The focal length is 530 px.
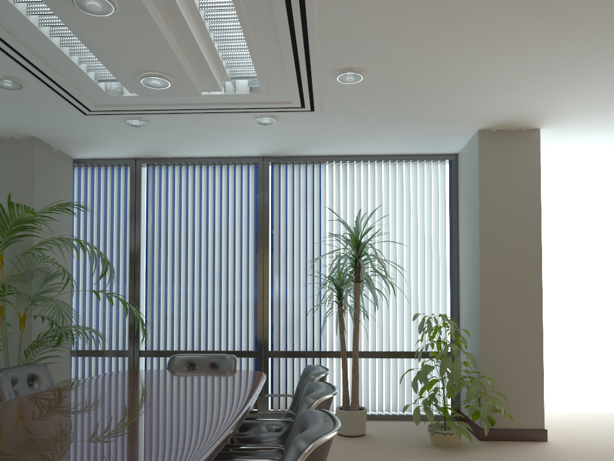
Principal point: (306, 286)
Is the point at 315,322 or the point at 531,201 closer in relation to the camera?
the point at 531,201

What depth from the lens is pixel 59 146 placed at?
19.0 feet

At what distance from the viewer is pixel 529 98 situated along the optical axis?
174 inches

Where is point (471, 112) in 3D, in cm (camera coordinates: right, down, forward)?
(148, -157, 475)

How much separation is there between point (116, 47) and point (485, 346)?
4.04 m

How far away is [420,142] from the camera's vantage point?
18.5 feet

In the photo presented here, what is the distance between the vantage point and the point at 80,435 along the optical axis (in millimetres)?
2299

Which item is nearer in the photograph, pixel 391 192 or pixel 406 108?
pixel 406 108

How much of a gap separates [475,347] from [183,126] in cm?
362

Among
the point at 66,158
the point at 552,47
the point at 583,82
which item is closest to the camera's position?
the point at 552,47

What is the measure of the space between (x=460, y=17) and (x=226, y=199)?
3.72 metres

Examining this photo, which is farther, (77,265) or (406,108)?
(77,265)

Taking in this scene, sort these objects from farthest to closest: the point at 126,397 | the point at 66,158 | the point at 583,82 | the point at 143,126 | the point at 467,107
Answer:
the point at 66,158 > the point at 143,126 > the point at 467,107 > the point at 583,82 > the point at 126,397

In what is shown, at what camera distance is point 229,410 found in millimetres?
2849

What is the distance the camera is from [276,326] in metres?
6.20

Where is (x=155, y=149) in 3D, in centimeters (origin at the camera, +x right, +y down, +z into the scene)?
(-168, -153, 588)

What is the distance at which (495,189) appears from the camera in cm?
520

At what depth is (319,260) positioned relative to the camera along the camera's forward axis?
6.26m

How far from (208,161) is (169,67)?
2778mm

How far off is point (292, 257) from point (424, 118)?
2.21 m

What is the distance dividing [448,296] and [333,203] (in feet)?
5.69

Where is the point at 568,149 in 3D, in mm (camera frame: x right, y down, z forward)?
(2902, -1528, 5877)

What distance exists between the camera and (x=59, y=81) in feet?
13.3
